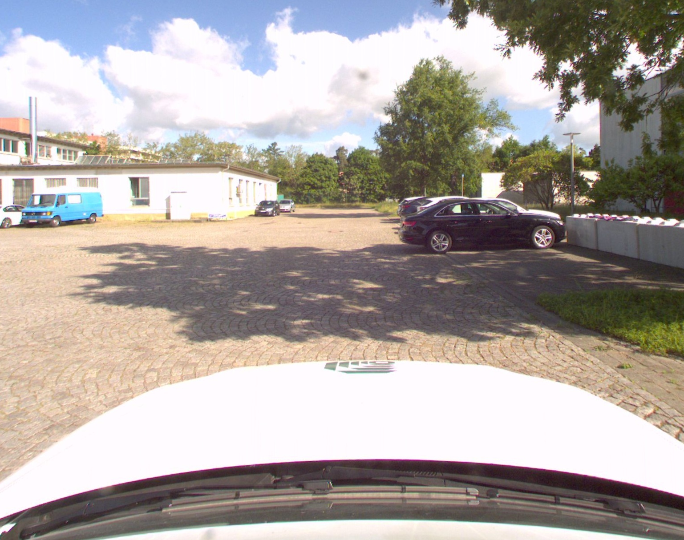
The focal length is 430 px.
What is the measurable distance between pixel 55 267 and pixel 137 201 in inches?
867

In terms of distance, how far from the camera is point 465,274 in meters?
8.85

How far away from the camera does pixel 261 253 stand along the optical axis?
47.6 ft

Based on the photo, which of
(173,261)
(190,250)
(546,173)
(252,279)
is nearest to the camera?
(252,279)

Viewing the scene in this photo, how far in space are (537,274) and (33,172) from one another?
36.3 meters

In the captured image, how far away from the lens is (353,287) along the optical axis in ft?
26.0

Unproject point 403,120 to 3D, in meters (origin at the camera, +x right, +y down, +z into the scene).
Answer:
(4.41, -10.54, 29.48)

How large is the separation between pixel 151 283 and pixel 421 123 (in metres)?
25.5

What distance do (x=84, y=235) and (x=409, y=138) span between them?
2066 centimetres

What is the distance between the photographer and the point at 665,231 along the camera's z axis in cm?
849

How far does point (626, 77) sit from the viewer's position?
19.8ft

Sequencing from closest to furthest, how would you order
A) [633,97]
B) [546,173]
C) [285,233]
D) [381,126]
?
[633,97] < [285,233] < [546,173] < [381,126]

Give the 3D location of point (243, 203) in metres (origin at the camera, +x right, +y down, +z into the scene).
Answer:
(-8.84, -6.01, 38.69)

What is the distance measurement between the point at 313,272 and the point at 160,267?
5.02 m

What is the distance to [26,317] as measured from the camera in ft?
22.0

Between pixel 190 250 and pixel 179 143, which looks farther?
pixel 179 143

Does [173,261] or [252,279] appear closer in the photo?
[252,279]

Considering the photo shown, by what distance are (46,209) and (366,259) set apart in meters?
23.4

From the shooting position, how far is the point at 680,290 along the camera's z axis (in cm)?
638

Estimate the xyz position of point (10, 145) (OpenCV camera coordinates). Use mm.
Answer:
(-27407, -10254, 35261)

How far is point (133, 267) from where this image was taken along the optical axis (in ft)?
39.8

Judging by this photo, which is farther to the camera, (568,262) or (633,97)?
(568,262)

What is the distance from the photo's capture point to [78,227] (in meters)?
29.3
